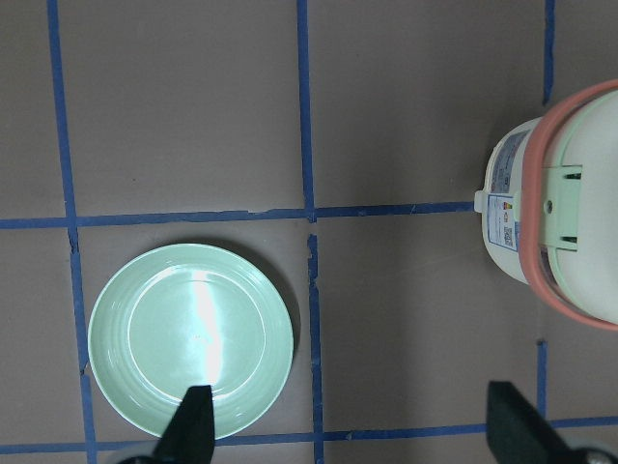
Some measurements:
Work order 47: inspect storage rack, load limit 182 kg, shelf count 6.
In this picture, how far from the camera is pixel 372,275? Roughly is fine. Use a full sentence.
Along the camera's viewing axis, pixel 372,275 is 47 cm out.
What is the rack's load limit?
The load limit is 182 kg.
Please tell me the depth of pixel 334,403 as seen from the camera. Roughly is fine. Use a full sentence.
Pixel 334,403 has a depth from the camera of 48 cm.
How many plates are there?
Just one
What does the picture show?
A pale green plate and part of a white appliance with a pinkish rim sit on a grey surface marked with a grid of blue lines, with dark gripper fingers at the bottom edge.
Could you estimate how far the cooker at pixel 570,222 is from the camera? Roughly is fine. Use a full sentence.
The distance from the camera to the cooker at pixel 570,222 is 29 cm.
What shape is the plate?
Round
